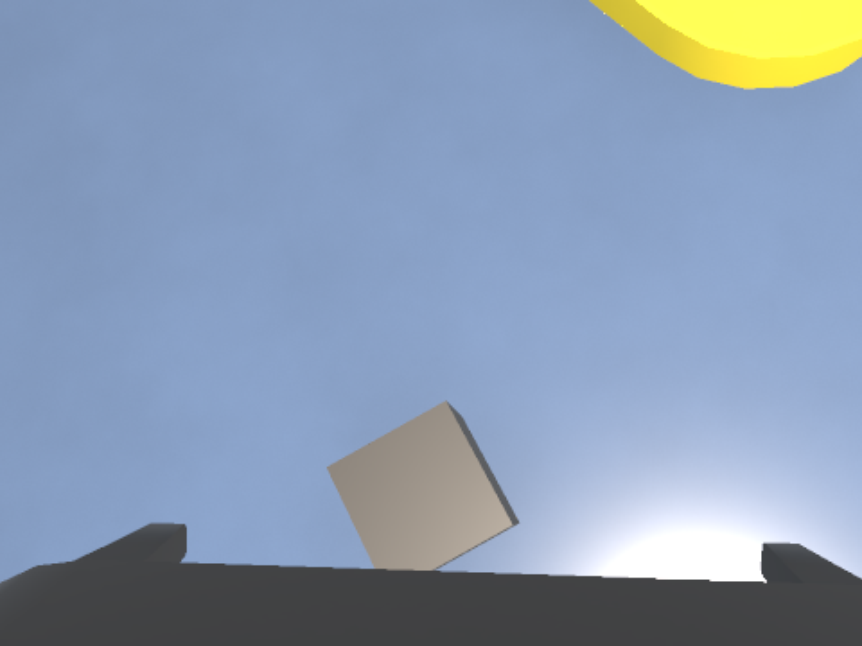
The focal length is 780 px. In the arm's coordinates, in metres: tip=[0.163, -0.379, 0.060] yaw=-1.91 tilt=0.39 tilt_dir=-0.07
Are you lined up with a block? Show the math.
Block: at (422, 494)
Where the gripper would land: (516, 529)
Gap right in the image: about -0.027 m
Gap up in the image: about 0.010 m
Image right, in the arm's axes = (cos(yaw), sin(yaw)) = (cos(-1.91), sin(-1.91)) = (-0.333, -0.943)
Image up, in the arm's axes = (-sin(yaw), cos(yaw)) = (0.943, -0.333)
Move = gap right * image right + gap up * image up = -0.027 * (-0.333, -0.943) + 0.010 * (0.943, -0.333) = (0.018, 0.022) m
New position = tip + move = (0.163, -0.379) + (0.018, 0.022) = (0.181, -0.357) m
Distance to move = sqrt(0.018^2 + 0.022^2) = 0.028 m
Lined up (within 0.02 m)? 0.028 >= 0.02, so no
